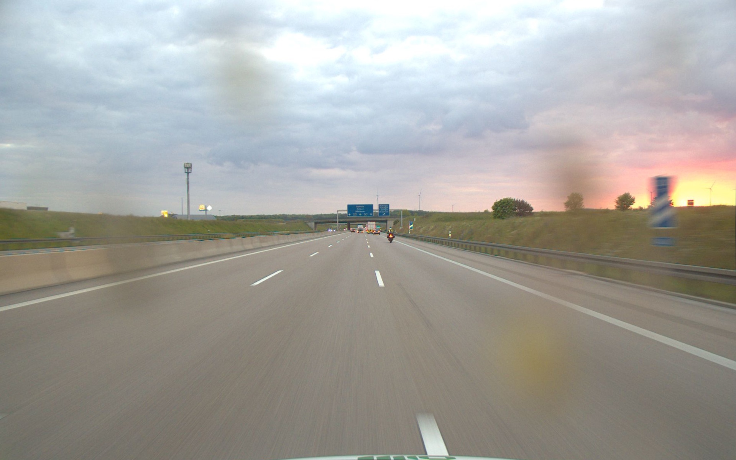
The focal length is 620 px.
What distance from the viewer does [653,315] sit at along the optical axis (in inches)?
455

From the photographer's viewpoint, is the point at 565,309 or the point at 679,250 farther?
the point at 679,250

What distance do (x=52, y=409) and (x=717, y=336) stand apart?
877 cm

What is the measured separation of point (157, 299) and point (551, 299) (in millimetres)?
8697

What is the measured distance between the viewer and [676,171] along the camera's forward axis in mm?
18459

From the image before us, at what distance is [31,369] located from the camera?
6.75 metres

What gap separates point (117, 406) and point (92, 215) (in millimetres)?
80322

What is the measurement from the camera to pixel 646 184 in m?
18.6

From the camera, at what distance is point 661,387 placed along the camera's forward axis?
20.1 ft

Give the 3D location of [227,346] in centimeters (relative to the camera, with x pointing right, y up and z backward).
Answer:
(-191, -150, -810)

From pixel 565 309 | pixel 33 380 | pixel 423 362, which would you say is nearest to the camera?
pixel 33 380

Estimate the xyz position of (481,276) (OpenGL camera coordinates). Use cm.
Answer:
(354, -160, -2045)

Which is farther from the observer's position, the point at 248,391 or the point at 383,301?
the point at 383,301

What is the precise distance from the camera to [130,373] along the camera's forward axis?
21.5 feet

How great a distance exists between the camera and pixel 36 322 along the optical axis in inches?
390

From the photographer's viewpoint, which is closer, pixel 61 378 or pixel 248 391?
pixel 248 391

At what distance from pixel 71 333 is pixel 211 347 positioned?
2.40 metres

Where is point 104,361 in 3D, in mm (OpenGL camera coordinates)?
(-3101, -1483, -7108)

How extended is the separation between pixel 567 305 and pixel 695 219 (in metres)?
12.4

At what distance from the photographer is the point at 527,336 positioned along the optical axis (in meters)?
9.06

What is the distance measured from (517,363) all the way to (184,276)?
14196 mm

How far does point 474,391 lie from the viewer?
5.94m

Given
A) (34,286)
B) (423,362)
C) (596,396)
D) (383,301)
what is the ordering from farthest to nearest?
(34,286) > (383,301) > (423,362) > (596,396)
